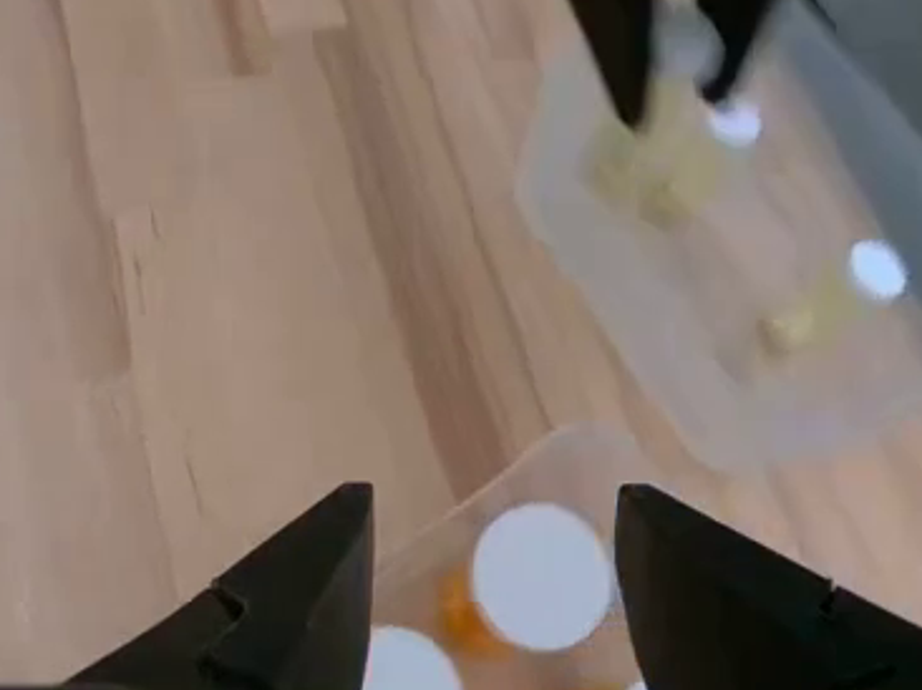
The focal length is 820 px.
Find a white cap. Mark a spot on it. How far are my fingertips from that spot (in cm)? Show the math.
Where the fingertips would meet: pixel (510, 515), depth ≈ 10.9 cm
White cap: pixel (542, 570), depth ≈ 25.3 cm
Forward = object depth - fingertip depth = 25.3 - 10.9 = 14.4 cm
Right of the fingertips ≈ 2.4 cm
Down from the fingertips ≈ 4.2 cm
Total distance = √(forward² + right² + down²) = √(14.4² + 2.4² + 4.2²) = 15.2 cm
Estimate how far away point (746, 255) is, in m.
0.410
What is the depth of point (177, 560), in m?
0.301
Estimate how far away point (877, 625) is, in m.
0.068
